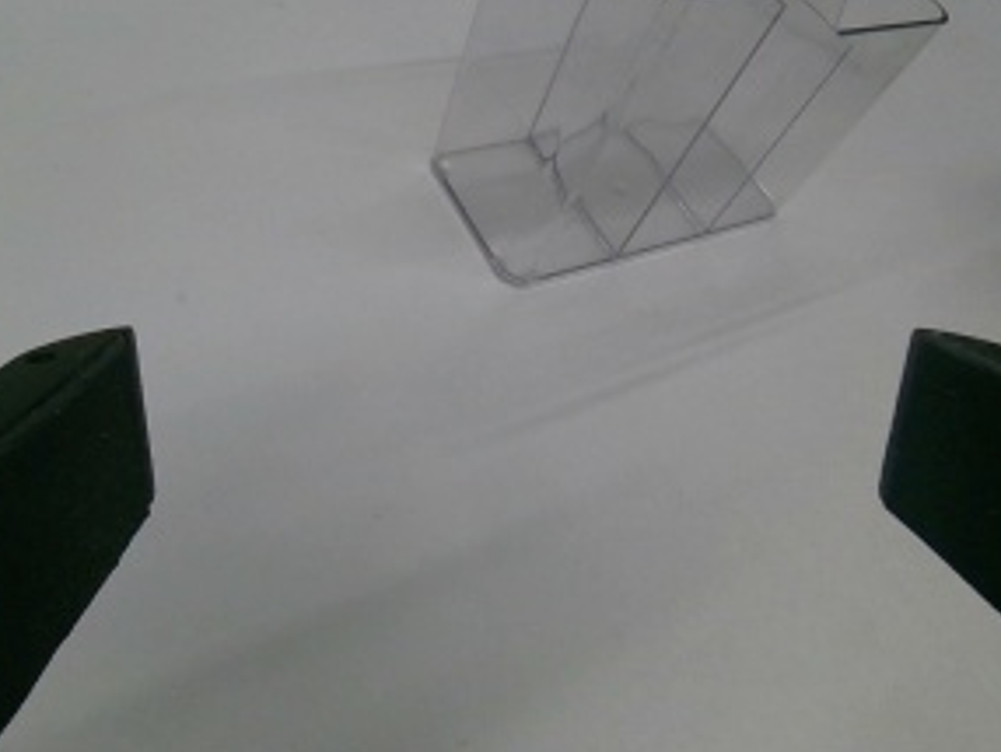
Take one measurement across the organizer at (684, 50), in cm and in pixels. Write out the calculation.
Physical span ≈ 13.3 cm
Opposite edges: (449, 104), (869, 104)
Span in the image = 869 − 449 = 420 px
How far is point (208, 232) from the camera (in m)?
0.21
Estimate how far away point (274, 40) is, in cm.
26.7
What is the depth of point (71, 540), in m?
0.07
